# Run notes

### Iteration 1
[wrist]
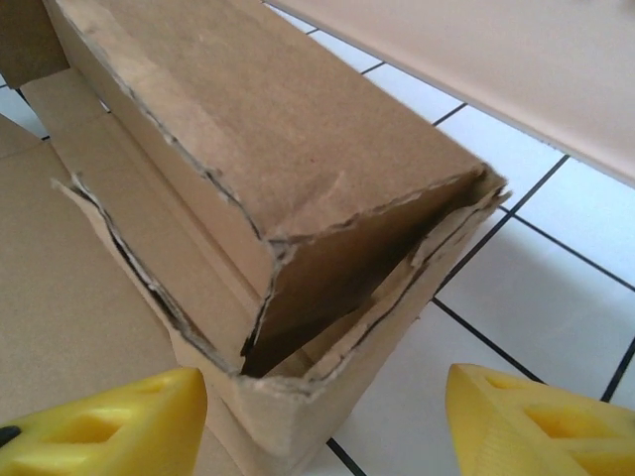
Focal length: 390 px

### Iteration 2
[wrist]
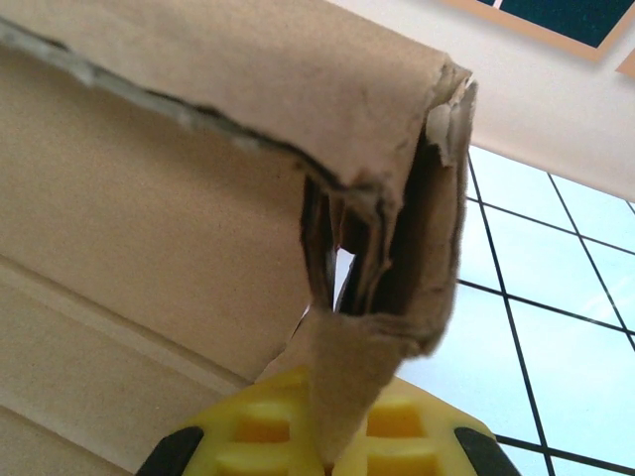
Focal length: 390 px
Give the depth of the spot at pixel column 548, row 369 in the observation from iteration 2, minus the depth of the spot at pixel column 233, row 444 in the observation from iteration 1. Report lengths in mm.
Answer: 62mm.

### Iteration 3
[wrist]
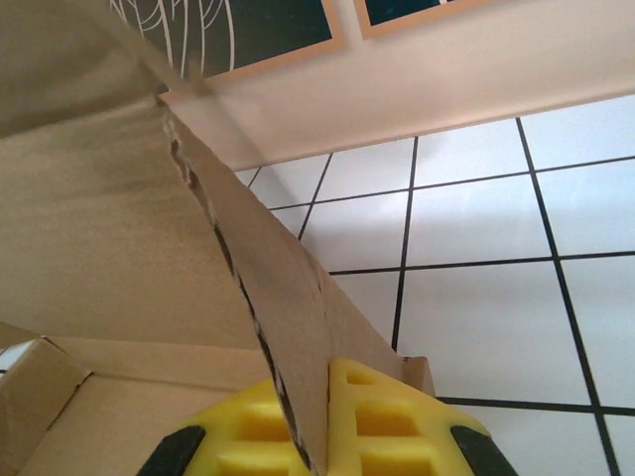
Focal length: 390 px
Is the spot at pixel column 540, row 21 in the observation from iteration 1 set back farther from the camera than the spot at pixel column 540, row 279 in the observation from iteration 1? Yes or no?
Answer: Yes.
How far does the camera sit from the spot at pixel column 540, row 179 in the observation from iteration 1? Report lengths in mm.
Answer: 304mm.
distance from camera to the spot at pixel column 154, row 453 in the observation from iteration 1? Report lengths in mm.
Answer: 68mm.
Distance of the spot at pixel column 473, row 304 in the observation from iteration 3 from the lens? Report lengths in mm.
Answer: 246mm.
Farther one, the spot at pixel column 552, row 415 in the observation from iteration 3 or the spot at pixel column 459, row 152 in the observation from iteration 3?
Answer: The spot at pixel column 459, row 152 in the observation from iteration 3.
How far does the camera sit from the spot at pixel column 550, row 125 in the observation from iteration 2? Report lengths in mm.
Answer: 421mm.
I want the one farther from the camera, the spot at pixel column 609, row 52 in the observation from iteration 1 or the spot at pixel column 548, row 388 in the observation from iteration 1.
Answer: The spot at pixel column 609, row 52 in the observation from iteration 1.
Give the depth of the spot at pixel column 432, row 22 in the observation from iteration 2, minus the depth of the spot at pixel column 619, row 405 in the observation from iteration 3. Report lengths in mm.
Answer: 187mm.
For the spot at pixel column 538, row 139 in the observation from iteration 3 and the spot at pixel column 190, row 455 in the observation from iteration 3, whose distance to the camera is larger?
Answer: The spot at pixel column 538, row 139 in the observation from iteration 3.
